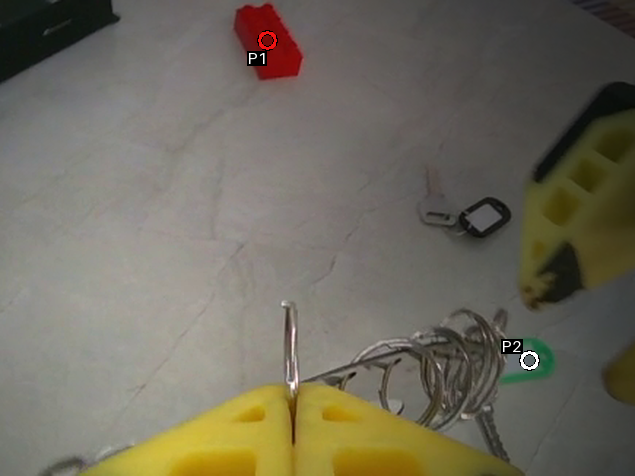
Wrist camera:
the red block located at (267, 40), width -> 3.7 cm
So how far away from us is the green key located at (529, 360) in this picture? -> 31.9 cm
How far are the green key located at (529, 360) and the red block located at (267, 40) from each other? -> 27.6 cm
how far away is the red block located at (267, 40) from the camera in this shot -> 42.2 cm
